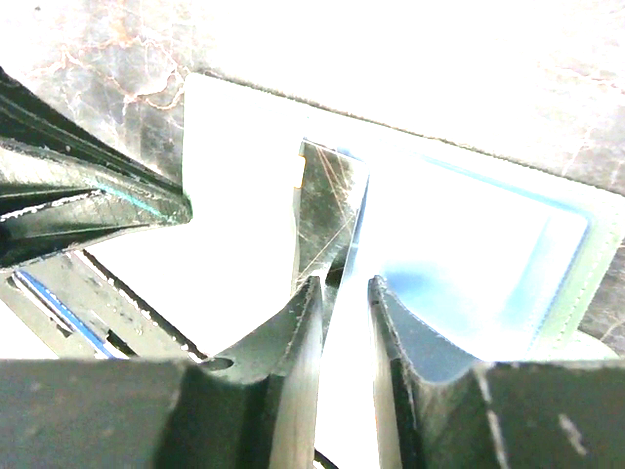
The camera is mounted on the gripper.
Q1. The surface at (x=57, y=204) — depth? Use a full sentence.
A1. The surface at (x=57, y=204) lies at roughly 0.171 m from the camera.

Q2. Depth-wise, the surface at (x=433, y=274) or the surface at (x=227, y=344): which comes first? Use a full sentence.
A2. Of the surface at (x=433, y=274) and the surface at (x=227, y=344), the lower depth value goes to the surface at (x=433, y=274).

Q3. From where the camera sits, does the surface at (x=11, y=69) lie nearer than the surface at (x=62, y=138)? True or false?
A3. false

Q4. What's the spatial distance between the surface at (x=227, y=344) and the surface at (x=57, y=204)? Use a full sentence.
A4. distance from the surface at (x=227, y=344) to the surface at (x=57, y=204) is roughly 0.100 m

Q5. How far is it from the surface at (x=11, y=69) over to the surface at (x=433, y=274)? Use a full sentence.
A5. Taking depth into account, the surface at (x=11, y=69) and the surface at (x=433, y=274) are 0.261 m apart.

